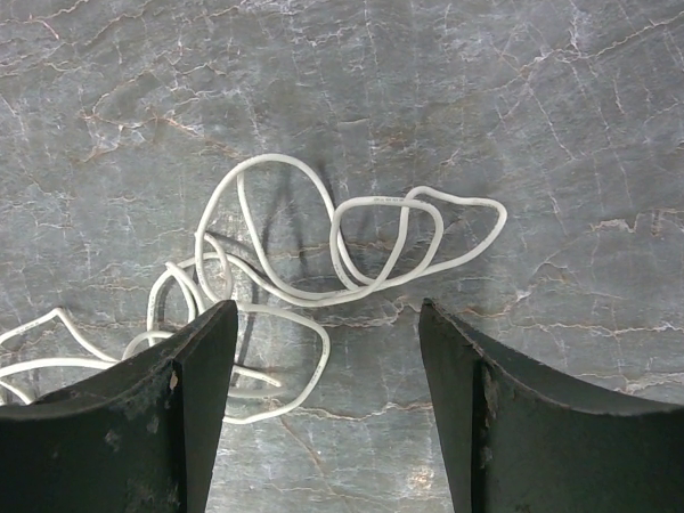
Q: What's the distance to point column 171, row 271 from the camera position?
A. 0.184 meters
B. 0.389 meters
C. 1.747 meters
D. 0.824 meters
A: A. 0.184 meters
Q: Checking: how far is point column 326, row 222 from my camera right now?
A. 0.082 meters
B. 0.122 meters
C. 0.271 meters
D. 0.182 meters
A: D. 0.182 meters
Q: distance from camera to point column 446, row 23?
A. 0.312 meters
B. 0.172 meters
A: B. 0.172 meters
